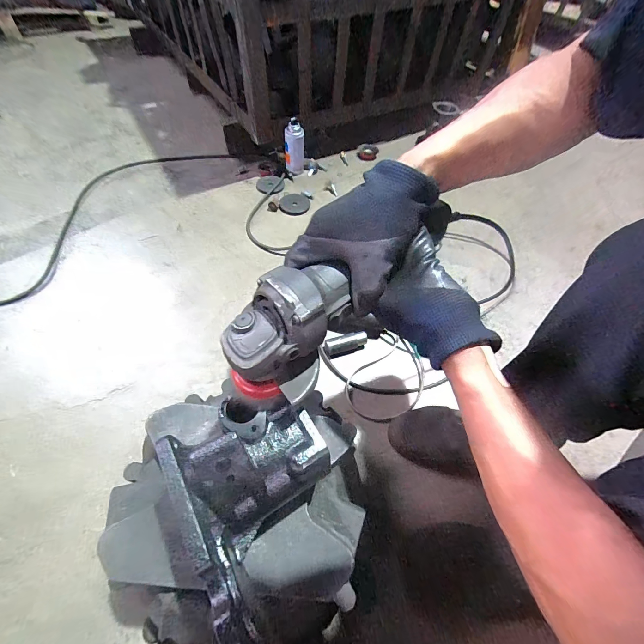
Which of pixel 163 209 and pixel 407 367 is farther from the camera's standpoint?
pixel 163 209

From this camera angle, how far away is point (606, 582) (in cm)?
17.2

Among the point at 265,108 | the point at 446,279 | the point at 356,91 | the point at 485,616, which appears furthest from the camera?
the point at 356,91

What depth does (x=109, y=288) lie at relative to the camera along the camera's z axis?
0.726 m

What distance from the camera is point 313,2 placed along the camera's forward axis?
2.293 feet

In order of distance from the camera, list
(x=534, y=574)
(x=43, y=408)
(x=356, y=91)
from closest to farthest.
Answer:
1. (x=534, y=574)
2. (x=43, y=408)
3. (x=356, y=91)

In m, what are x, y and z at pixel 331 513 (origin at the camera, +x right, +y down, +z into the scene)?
(0.011, 0.226, 0.358)

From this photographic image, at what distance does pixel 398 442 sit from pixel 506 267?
58.2 cm

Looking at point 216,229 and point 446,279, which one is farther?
point 216,229

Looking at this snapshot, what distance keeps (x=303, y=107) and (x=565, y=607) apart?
1.100 metres

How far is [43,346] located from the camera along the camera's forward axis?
634 mm

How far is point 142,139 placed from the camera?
110.3 centimetres

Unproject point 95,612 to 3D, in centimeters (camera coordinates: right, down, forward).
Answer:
(-30.9, 39.7, 41.5)

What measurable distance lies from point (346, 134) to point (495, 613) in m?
1.271

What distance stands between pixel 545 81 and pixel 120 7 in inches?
103.10

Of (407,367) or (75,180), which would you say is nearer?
(407,367)

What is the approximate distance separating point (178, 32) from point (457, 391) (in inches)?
63.28

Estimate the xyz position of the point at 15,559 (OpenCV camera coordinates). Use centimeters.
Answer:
(-44.7, 34.6, 44.3)

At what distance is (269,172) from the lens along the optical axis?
99.7 centimetres

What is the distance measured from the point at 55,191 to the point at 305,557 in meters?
1.189

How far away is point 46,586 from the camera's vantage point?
0.426 m

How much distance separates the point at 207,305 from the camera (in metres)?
0.704

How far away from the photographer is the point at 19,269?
2.433ft
